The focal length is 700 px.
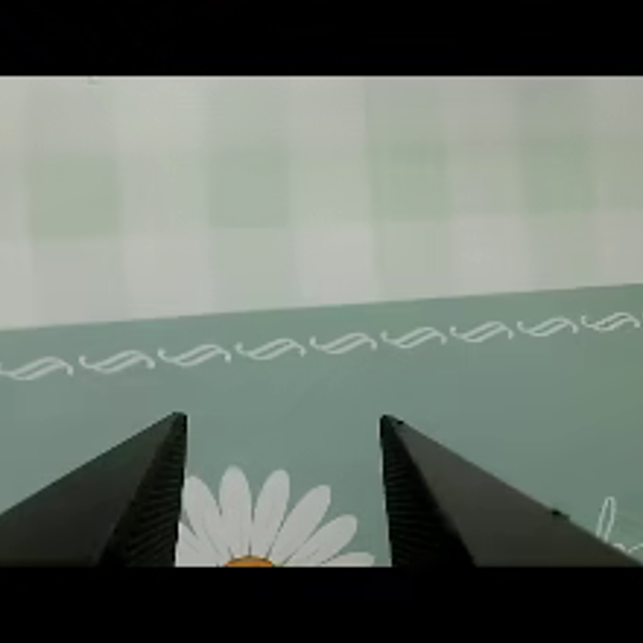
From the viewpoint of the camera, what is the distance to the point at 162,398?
0.309 meters

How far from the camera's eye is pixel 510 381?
1.132ft

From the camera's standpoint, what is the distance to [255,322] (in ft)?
1.053

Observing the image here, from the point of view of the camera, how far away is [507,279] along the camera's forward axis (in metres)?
0.349

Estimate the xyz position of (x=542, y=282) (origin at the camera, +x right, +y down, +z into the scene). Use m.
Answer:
(0.109, -0.020, 0.352)

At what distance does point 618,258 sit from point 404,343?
4.79 inches

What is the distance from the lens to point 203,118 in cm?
32.4

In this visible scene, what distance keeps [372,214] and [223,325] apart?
8.9 centimetres

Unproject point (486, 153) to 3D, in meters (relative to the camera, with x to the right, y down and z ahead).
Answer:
(0.081, -0.083, 0.351)

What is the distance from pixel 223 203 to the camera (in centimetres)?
32.2

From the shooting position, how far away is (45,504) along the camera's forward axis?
0.269 feet

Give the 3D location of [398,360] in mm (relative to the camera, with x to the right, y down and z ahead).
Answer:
(37, 19, 334)

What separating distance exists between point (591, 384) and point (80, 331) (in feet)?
0.810

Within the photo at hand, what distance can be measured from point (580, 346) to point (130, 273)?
0.221 metres

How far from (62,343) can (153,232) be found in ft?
0.208

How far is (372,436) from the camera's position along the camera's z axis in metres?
0.329

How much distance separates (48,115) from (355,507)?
0.225 meters

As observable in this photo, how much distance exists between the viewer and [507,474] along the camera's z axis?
1.119ft
